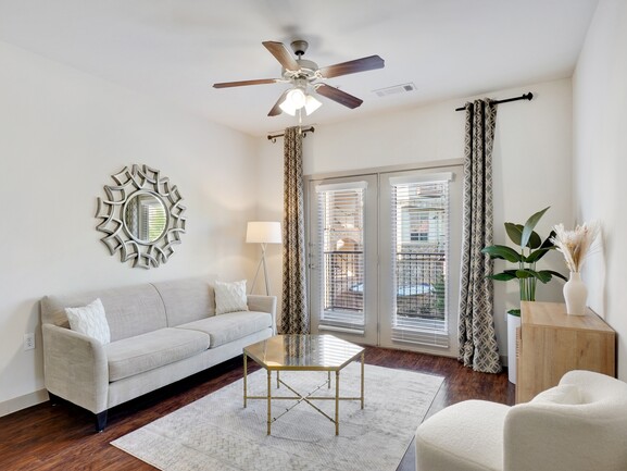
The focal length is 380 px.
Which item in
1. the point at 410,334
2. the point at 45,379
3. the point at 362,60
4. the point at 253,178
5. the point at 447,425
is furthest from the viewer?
the point at 253,178

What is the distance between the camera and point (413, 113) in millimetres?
4416

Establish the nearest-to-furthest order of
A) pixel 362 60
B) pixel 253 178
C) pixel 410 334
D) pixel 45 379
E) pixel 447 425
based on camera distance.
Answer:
pixel 447 425
pixel 362 60
pixel 45 379
pixel 410 334
pixel 253 178

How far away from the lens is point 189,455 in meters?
2.29

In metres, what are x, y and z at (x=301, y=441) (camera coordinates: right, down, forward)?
(-0.08, 1.34, 2.46)

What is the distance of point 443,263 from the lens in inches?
169

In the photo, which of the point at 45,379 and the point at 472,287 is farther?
the point at 472,287

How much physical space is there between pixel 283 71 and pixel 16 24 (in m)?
1.88

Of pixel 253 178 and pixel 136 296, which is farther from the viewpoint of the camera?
pixel 253 178

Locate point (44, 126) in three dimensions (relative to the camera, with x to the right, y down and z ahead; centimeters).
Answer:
(-222, -90, 304)

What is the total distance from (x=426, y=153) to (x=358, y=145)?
863 mm

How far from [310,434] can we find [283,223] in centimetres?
303

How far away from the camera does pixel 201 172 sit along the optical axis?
15.1 ft

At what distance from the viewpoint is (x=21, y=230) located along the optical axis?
288 centimetres

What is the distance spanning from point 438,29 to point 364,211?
2.32 meters

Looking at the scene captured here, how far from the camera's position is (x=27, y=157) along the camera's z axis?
9.62ft

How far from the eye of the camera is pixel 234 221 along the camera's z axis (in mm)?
5108

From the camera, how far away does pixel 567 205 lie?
3695mm

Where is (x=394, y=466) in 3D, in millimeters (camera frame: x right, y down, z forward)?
(470, 1335, 2212)

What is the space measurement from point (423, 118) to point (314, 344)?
9.31ft

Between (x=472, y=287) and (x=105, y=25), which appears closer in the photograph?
(x=105, y=25)

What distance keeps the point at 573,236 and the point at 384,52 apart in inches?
76.3

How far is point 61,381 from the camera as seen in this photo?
9.02 ft
